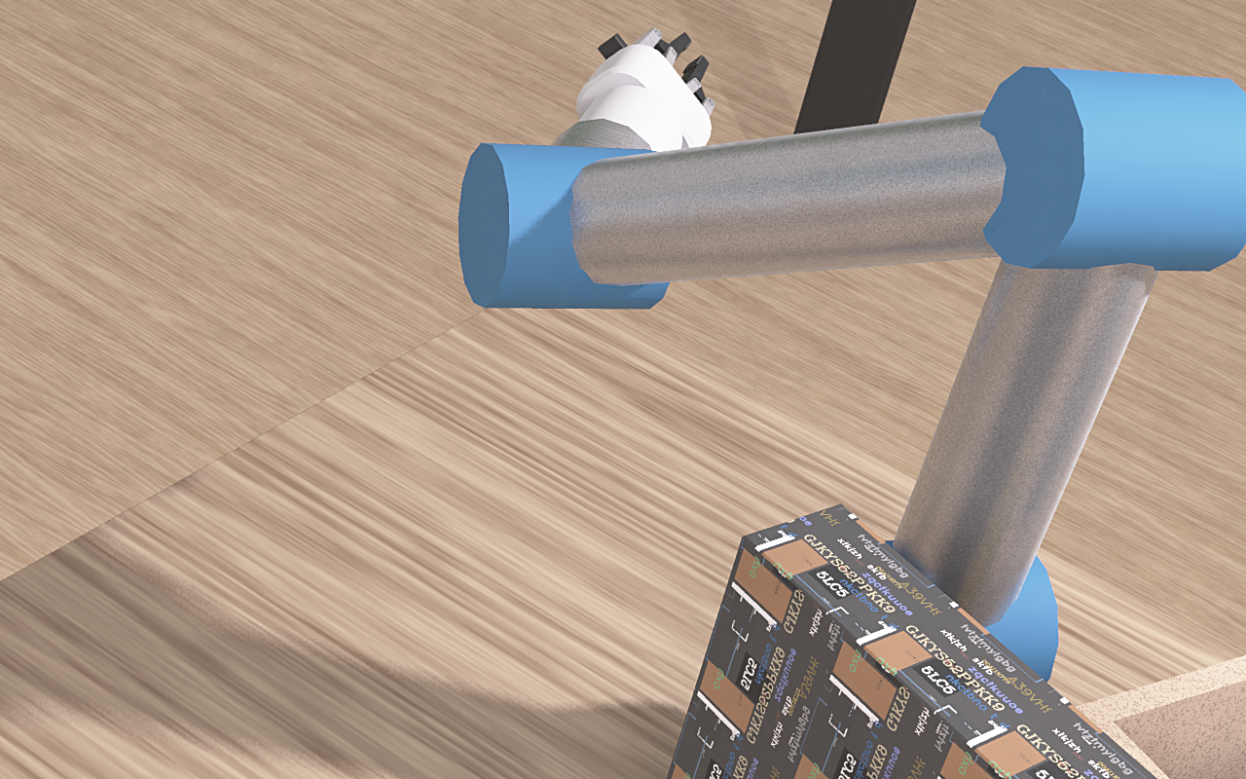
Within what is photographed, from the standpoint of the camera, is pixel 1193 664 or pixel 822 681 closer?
pixel 822 681

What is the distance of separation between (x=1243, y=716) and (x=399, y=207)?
2.48 metres

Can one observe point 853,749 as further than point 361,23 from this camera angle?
No

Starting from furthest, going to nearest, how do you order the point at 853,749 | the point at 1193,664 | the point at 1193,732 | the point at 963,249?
the point at 1193,664
the point at 1193,732
the point at 963,249
the point at 853,749

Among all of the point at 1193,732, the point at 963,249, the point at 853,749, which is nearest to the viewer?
the point at 853,749

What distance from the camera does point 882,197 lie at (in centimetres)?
90.7

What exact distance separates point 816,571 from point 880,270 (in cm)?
279.1

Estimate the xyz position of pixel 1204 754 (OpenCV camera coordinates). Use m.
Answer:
(0.289, 0.181, 1.022)

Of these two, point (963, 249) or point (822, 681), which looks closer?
point (822, 681)

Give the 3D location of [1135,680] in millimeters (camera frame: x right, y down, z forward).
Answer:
(314, 178, 1260)

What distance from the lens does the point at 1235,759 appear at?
41.12 inches

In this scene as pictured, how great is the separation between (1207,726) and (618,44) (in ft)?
1.65

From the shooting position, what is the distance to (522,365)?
1403mm

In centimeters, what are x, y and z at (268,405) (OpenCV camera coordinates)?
(-48.9, 2.2, 283.7)

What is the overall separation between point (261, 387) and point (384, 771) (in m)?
1.86

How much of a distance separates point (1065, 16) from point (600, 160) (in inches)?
155.31

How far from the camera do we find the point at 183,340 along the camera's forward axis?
115.08 inches

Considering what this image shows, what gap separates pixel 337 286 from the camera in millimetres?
3128

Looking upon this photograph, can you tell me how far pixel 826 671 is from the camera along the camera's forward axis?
78.1 cm

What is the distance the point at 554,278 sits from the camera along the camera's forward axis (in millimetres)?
1028

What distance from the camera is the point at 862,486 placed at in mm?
1371

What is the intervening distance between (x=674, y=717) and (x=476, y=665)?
0.372ft

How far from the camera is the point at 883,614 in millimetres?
781
